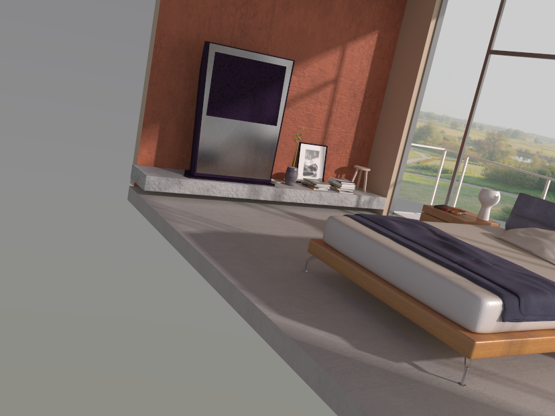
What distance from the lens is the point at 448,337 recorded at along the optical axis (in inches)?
152

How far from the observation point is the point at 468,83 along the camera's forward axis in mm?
24011

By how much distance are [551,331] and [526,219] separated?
2.03 meters

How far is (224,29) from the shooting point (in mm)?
7276

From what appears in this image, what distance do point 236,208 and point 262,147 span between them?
2.83 feet

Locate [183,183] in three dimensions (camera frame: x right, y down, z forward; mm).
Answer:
(-1106, -290, 6958)

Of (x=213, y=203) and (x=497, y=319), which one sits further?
(x=213, y=203)

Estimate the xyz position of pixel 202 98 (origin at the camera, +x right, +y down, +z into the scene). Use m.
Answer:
(-0.87, -1.27, 6.95)

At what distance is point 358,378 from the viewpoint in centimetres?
356

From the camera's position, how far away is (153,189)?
6801mm

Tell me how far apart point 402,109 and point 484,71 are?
1.31m

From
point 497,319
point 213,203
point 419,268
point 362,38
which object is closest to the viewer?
point 497,319

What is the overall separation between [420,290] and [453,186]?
383cm

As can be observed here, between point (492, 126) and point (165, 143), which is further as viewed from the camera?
point (492, 126)

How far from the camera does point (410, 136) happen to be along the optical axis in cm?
837

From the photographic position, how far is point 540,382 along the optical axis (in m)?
4.04

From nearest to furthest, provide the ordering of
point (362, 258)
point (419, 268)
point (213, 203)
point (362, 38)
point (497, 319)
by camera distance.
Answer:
point (497, 319) → point (419, 268) → point (362, 258) → point (213, 203) → point (362, 38)

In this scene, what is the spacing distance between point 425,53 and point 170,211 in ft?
13.6

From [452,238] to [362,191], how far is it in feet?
11.5

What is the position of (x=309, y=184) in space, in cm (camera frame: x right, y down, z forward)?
(43, -32, 808)

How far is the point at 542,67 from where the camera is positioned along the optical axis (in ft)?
76.9

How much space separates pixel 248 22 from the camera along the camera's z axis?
7.40 m

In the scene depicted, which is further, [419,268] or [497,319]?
[419,268]
